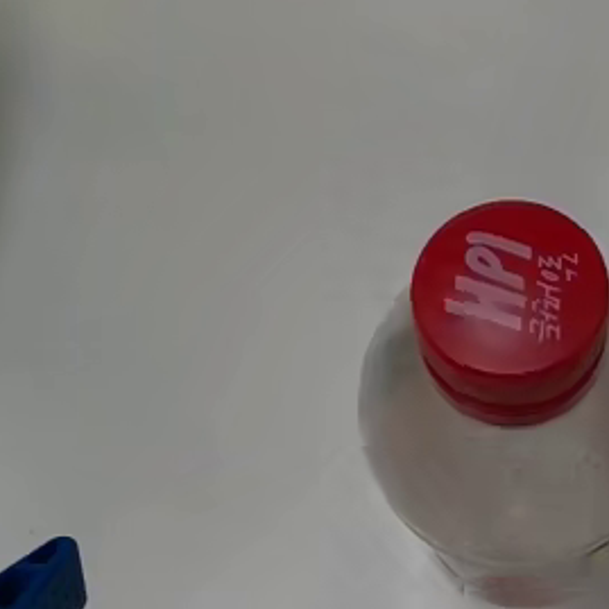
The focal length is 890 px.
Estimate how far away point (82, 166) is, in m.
0.404
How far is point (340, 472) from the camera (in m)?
0.338
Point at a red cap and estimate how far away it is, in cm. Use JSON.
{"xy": [505, 313], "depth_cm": 13.3}
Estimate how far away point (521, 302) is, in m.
0.133
